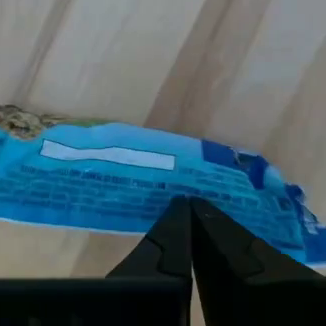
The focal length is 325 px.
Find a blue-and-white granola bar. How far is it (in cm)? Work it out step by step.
Location: (102, 175)
Endpoints: (135, 233), (151, 129)
Size in the image = √((151 - 135)² + (233 - 129)²) = 105 px
Actual size ≈ 3.9 cm
Distance from the camera = focal length · actual size / size in the image = 325 · 3.9 / 105 = 12.1 cm
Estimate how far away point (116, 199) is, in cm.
11.2
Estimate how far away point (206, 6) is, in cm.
12.4
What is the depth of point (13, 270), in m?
0.15
